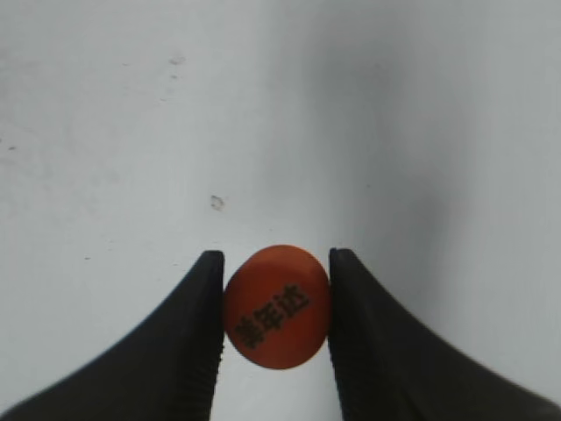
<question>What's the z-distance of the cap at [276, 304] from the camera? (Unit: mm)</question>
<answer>105 mm.</answer>
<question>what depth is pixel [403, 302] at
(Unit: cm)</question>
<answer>24.0 cm.</answer>
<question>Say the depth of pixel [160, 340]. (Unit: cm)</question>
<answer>7.7 cm.</answer>
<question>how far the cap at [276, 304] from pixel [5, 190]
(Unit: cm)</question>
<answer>21.5 cm.</answer>
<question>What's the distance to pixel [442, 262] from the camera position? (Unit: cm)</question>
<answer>23.7 cm.</answer>
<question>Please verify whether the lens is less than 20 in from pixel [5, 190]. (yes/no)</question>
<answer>Yes.</answer>
